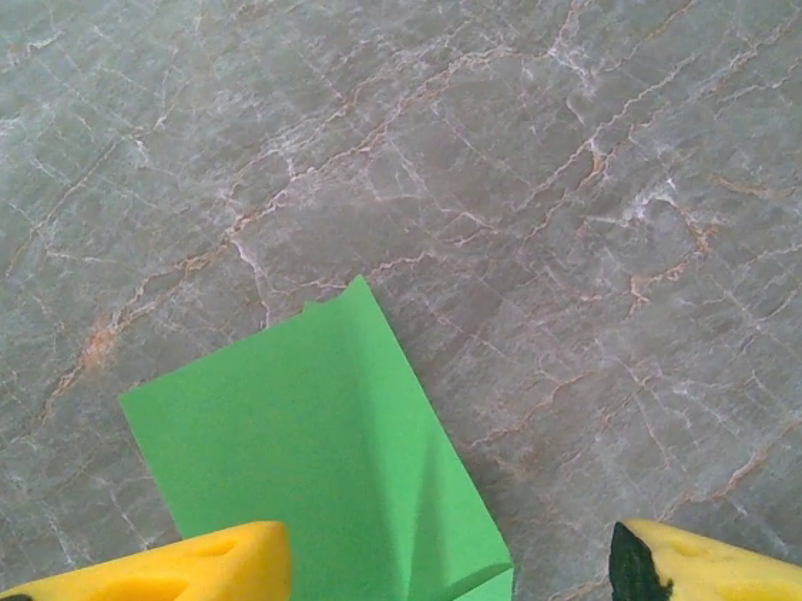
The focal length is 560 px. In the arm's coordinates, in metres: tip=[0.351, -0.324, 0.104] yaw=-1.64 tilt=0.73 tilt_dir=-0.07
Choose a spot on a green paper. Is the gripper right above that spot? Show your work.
Green paper: at (302, 426)
Going straight down, the gripper lands at: (443, 530)
Gap right in the image: about -0.045 m
Gap up in the image: about 0.032 m
Image right, in the arm's axes = (cos(yaw), sin(yaw)) = (cos(-1.64), sin(-1.64)) = (-0.069, -0.998)
Image up, in the arm's axes = (-sin(yaw), cos(yaw)) = (0.998, -0.069)
Move = gap right * image right + gap up * image up = -0.045 * (-0.069, -0.998) + 0.032 * (0.998, -0.069) = (0.035, 0.043) m
Target = tip + move = (0.351, -0.324) + (0.035, 0.043) = (0.386, -0.281) m
Distance to move = sqrt(0.035^2 + 0.043^2) = 0.055 m
Lined up (within 0.02 m)? 0.055 >= 0.02, so no
